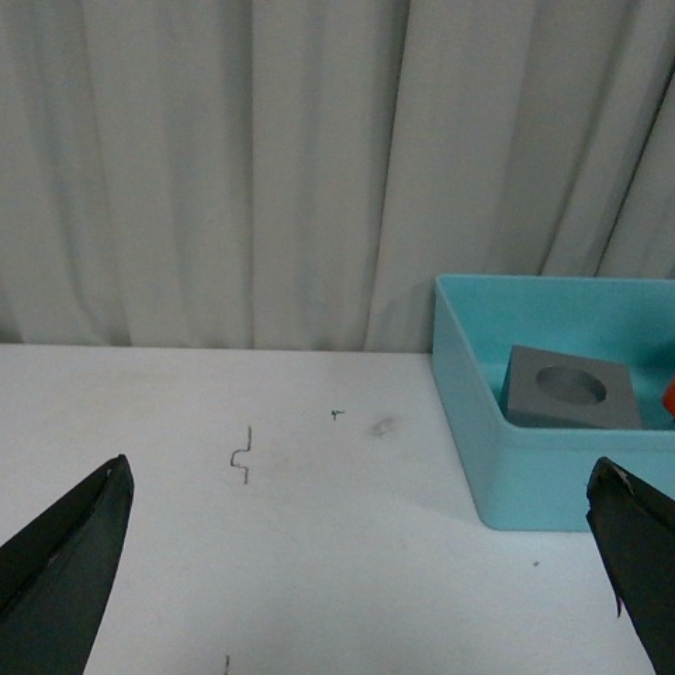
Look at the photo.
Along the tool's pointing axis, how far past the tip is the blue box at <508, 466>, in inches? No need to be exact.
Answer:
The remaining forward travel before the fingers are even with the blue box at <508, 466> is 8 inches.
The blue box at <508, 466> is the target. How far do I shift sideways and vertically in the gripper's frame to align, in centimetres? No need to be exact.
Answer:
To line the gripper up with the blue box at <508, 466> in its own frame, it should move 13 centimetres right and 19 centimetres down.
